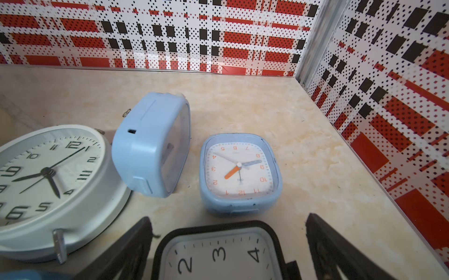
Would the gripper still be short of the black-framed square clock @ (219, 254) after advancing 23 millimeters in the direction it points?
No
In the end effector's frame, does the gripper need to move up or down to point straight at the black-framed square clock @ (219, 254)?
Down
